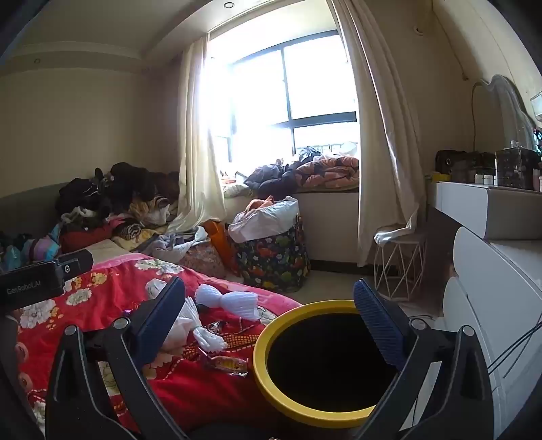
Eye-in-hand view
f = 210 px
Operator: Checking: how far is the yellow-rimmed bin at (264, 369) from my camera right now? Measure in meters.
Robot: I'd estimate 0.238 m.
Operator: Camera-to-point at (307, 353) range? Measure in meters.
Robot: Around 0.376 m.
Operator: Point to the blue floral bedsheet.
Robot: I can't see the blue floral bedsheet here.
